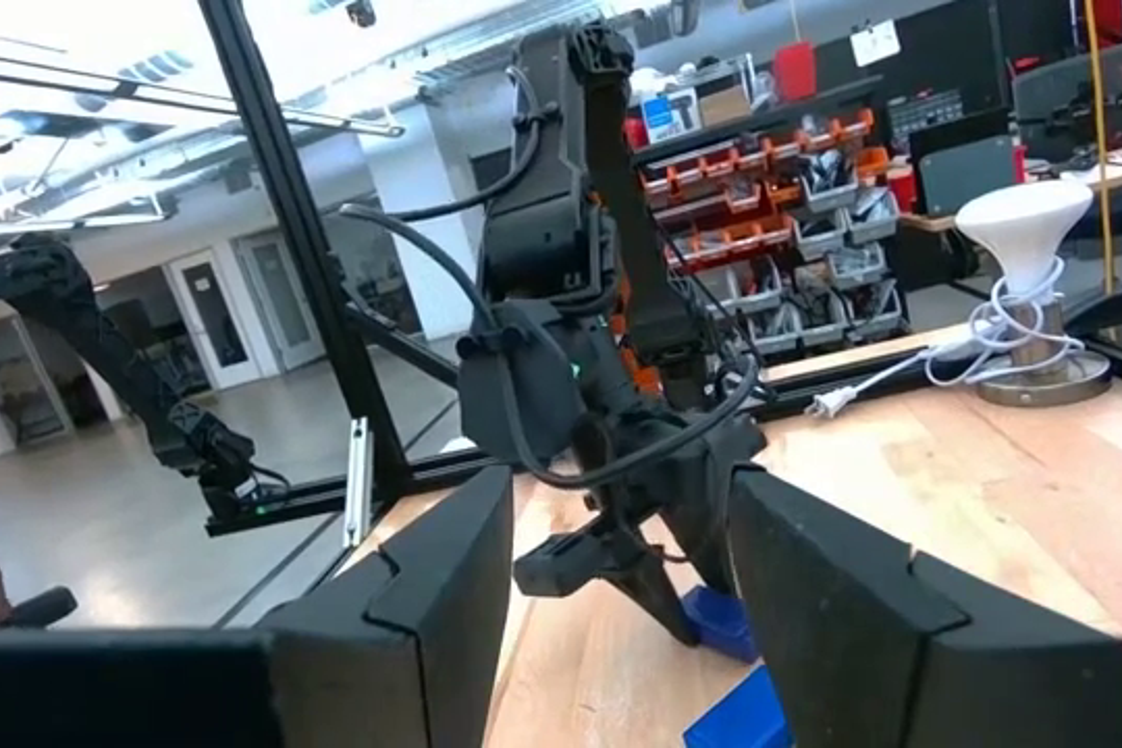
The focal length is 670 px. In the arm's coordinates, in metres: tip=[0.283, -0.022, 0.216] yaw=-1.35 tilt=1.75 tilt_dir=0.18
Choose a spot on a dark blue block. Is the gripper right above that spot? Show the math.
Dark blue block: pixel (713, 609)
Where the gripper would land: below the image
Error right in the image ~ 0.039 m
Error up in the image ~ 0.266 m
Image right, in the arm's axes = (cos(yaw), sin(yaw)) = (cos(-1.35), sin(-1.35)) = (0.219, -0.976)
Image up, in the arm's axes = (-sin(yaw), cos(yaw)) = (0.976, 0.219)
Move = error right * image right + error up * image up = 0.039 * (0.219, -0.976) + 0.266 * (0.976, 0.219) = (0.268, 0.020) m
New position = tip + move = (0.283, -0.022) + (0.268, 0.020) = (0.551, -0.002) m
Length of the move = sqrt(0.268**2 + 0.020**2) = 0.269 m
Lined up (within 0.02 m)? 0.269 >= 0.02, so no
